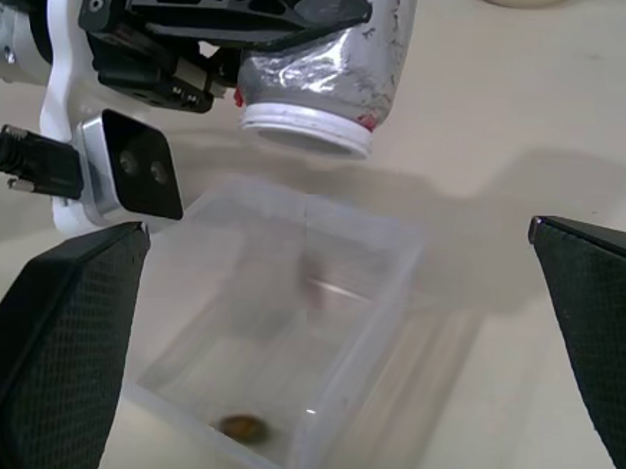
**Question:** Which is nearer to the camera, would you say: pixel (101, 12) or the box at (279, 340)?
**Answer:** It's pixel (101, 12).

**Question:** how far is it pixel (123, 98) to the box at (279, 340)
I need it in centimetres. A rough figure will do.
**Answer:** Around 13 centimetres.

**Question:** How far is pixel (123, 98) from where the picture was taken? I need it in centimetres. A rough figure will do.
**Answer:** I'd estimate 22 centimetres.

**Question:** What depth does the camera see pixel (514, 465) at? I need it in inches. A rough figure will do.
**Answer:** Roughly 8 inches.

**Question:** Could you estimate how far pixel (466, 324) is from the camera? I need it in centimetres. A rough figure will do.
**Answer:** 26 centimetres.

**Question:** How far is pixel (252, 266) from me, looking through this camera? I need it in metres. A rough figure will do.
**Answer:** Its depth is about 0.30 metres.

